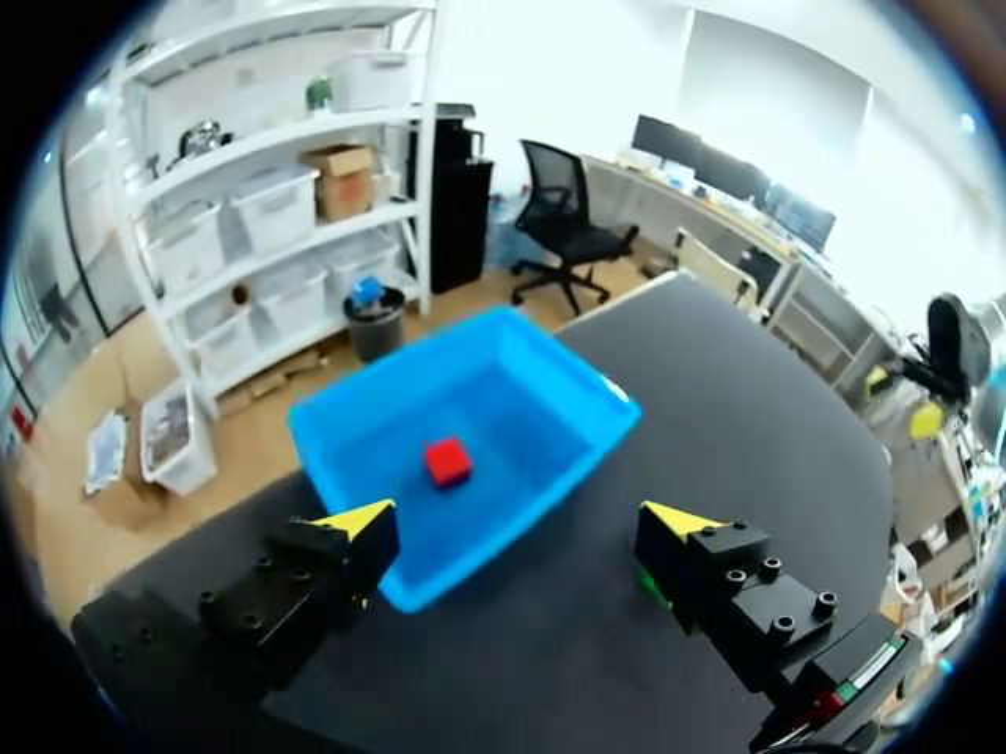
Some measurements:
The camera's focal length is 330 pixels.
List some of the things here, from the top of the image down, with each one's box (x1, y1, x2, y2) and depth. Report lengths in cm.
1. black computer monitor: [632, 115, 703, 168]; 210.2 cm
2. black office chair: [511, 140, 638, 316]; 144.5 cm
3. brown cardboard box: [302, 145, 373, 221]; 87.2 cm
4. black computer monitor: [695, 146, 770, 203]; 180.0 cm
5. white desk: [583, 156, 802, 309]; 265.2 cm
6. clear plastic storage box: [233, 165, 319, 254]; 70.5 cm
7. white chair: [677, 229, 767, 322]; 112.8 cm
8. white metal shelf: [206, 270, 420, 397]; 103.6 cm
9. black trash can: [343, 287, 406, 363]; 113.4 cm
10. blue plastic bin: [289, 308, 641, 613]; 32.4 cm
11. red cube: [426, 437, 472, 489]; 24.4 cm

